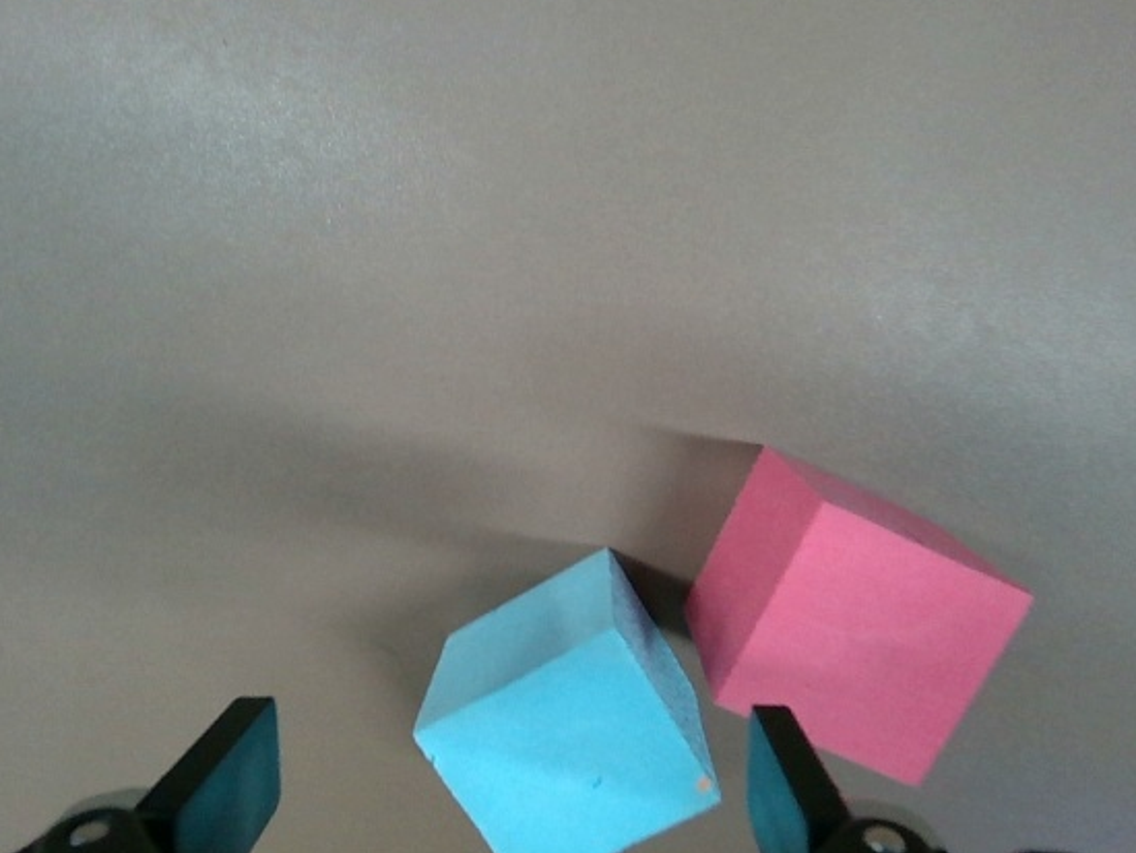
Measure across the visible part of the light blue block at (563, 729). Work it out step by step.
True size ≈ 7.8 cm
Opposite edges: (495, 610), (629, 845)
Size in pixels = √((629 - 495)² + (845 - 610)²) = 271 px
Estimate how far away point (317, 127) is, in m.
0.231
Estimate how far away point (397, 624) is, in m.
0.265
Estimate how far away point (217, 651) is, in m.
0.268
